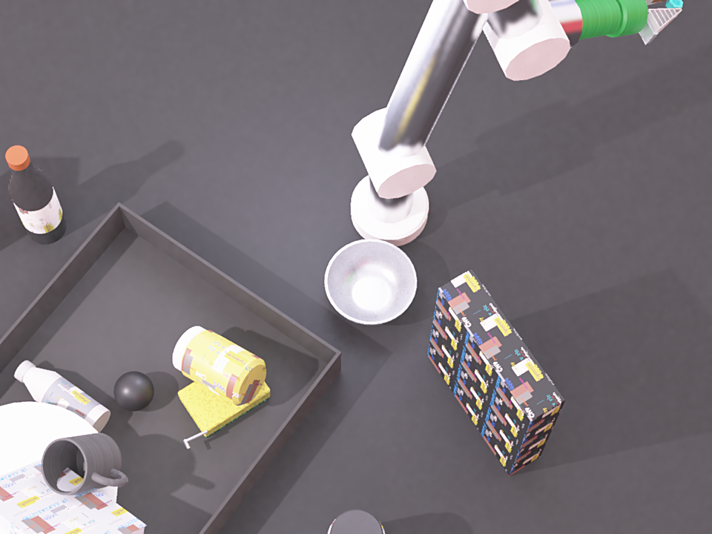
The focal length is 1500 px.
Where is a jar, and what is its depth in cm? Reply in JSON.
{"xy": [219, 366], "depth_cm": 207.2}
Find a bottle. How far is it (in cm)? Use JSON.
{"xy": [61, 394], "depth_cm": 209.9}
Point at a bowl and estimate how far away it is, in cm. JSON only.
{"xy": [370, 282], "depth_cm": 222.3}
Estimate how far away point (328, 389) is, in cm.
216.1
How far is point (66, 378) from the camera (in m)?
2.16
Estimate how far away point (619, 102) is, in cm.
235.3
